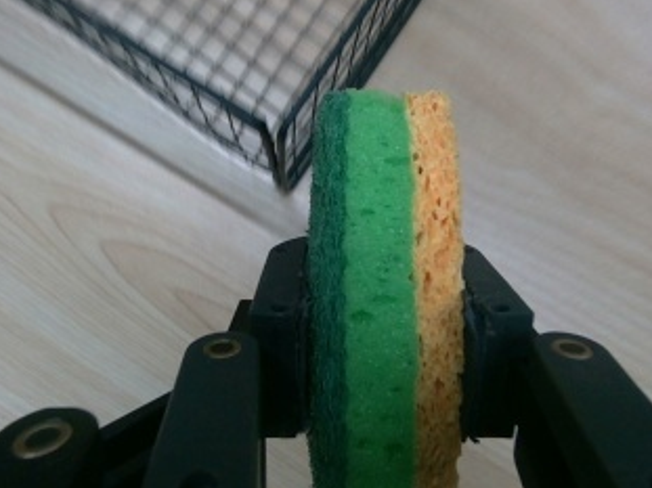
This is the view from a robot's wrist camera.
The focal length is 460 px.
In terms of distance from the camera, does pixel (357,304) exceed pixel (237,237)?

No.

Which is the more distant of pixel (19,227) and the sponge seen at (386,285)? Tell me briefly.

As for pixel (19,227) and the sponge seen at (386,285), the farther away is pixel (19,227).

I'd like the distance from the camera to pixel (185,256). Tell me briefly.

The camera sees pixel (185,256) at a depth of 198 mm.

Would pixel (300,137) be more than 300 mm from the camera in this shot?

No.

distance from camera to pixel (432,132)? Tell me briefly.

Relative to the camera, pixel (432,132) sits at a depth of 81 mm.

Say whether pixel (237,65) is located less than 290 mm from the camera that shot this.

Yes.

